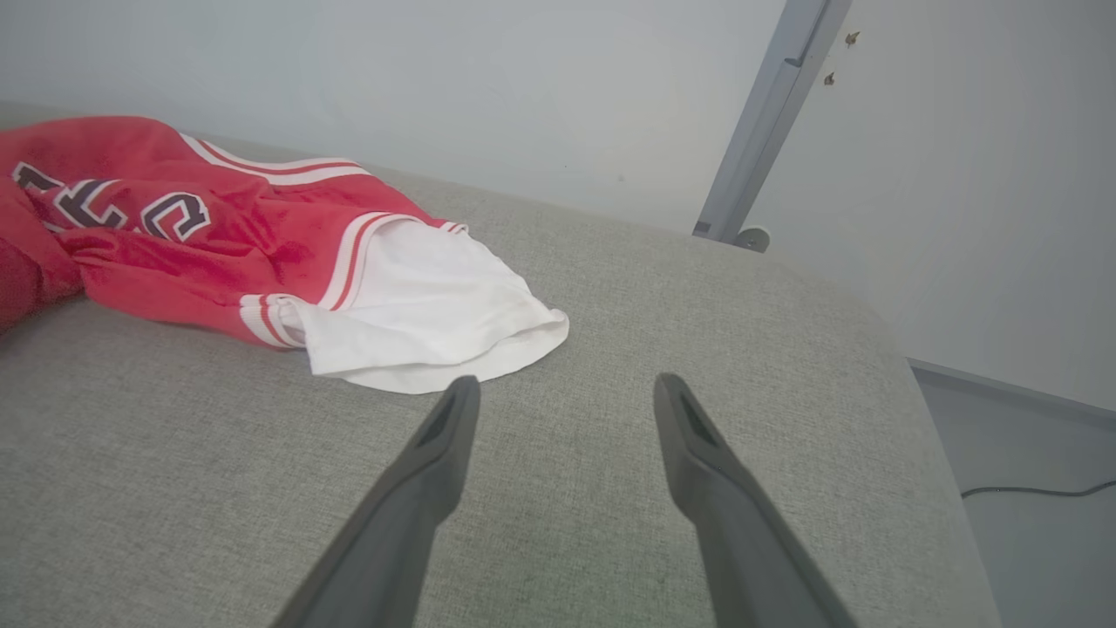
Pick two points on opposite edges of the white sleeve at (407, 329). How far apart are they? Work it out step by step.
True size ≈ 10.5 cm
Edge pixels: (341, 377), (503, 262)
Size in pixels = √((503 - 341)² + (377 - 262)²) = 199 px
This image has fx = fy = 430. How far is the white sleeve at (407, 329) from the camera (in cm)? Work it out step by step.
Distance = focal length × true size / size in pixels = 430 × 10.5 / 199 = 22.7 cm
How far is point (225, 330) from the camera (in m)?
0.215
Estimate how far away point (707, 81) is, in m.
0.372
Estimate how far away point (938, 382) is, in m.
0.769
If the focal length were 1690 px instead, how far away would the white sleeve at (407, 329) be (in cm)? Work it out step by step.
Distance = focal length × true size / size in pixels = 1690 × 10.5 / 199 = 89.2 cm
